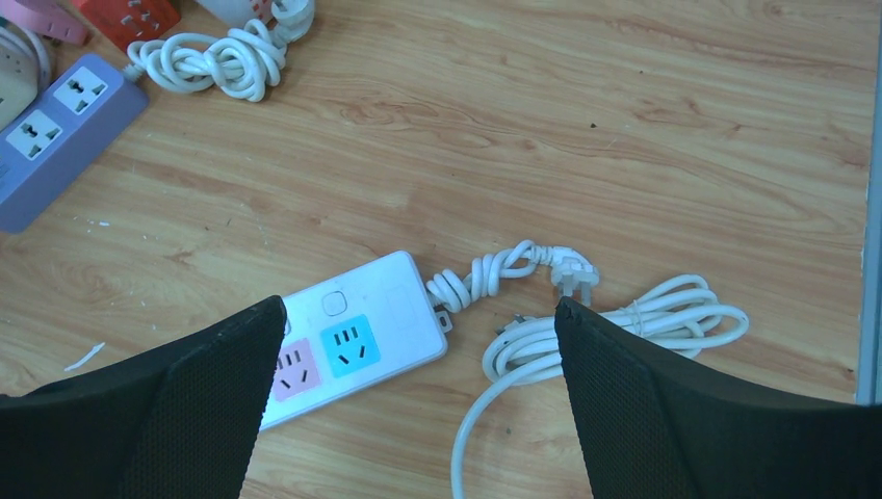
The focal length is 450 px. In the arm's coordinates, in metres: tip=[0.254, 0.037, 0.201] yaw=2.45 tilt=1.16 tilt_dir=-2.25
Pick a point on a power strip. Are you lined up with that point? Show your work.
Power strip: pixel (362, 327)
Going straight down, the gripper lands at: (434, 344)
Error right in the picture ≈ -0.049 m
Error up in the picture ≈ 0.010 m
Picture right, in the arm's axes = (cos(yaw), sin(yaw)) = (cos(2.45), sin(2.45)) = (-0.770, 0.638)
Picture up, in the arm's axes = (-sin(yaw), cos(yaw)) = (-0.638, -0.770)
Move = error right · picture right + error up · picture up = -0.049 · (-0.770, 0.638) + 0.010 · (-0.638, -0.770) = (0.031, -0.039) m
Goal = tip + move = (0.254, 0.037) + (0.031, -0.039) = (0.285, -0.002) m
Length of the move = √(0.031² + (-0.039)²) = 0.050 m
Lined up (within 0.02 m)? 0.050 ≥ 0.02, so no
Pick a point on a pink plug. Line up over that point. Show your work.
Pink plug: pixel (69, 30)
Going straight down, the gripper lands at: (434, 344)
Error right in the picture ≈ -0.322 m
Error up in the picture ≈ 0.268 m
Picture right, in the arm's axes = (cos(yaw), sin(yaw)) = (cos(2.45), sin(2.45)) = (-0.770, 0.638)
Picture up, in the arm's axes = (-sin(yaw), cos(yaw)) = (-0.638, -0.770)
Move = error right · picture right + error up · picture up = -0.322 · (-0.770, 0.638) + 0.268 · (-0.638, -0.770) = (0.077, -0.412) m
Goal = tip + move = (0.254, 0.037) + (0.077, -0.412) = (0.331, -0.375) m
Length of the move = √(0.077² + (-0.412)²) = 0.419 m
Lined up before the move (within 0.02 m)? 0.419 ≥ 0.02, so no
